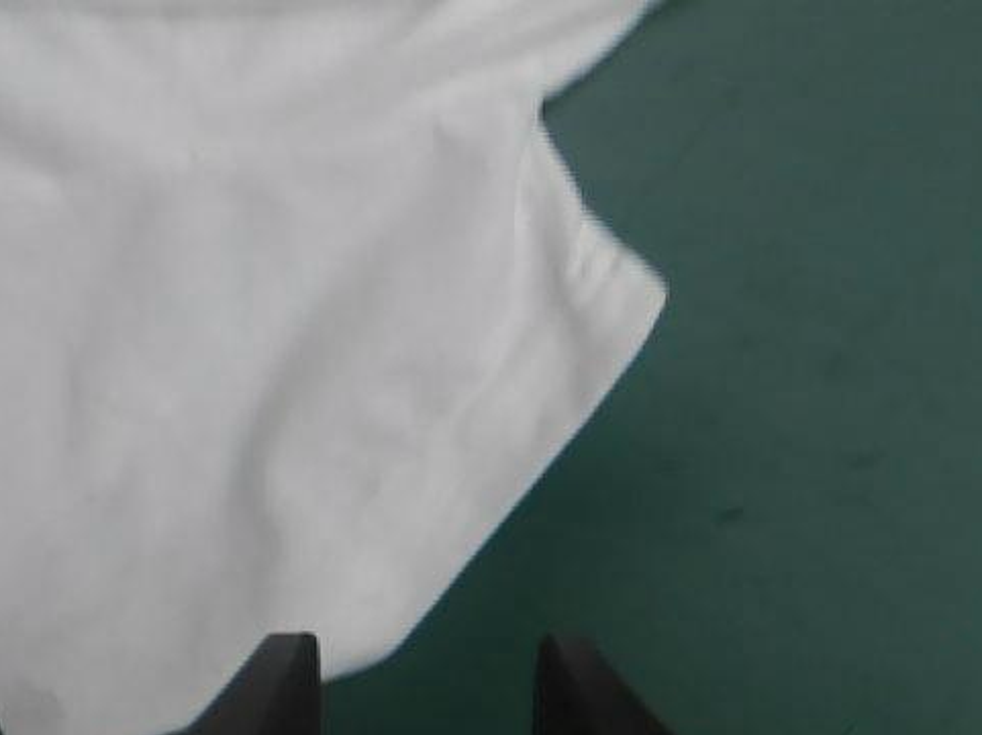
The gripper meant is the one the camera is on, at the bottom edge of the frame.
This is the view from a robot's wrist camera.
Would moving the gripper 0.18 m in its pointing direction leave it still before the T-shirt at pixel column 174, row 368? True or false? False
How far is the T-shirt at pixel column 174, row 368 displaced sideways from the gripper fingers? 0.06 m left
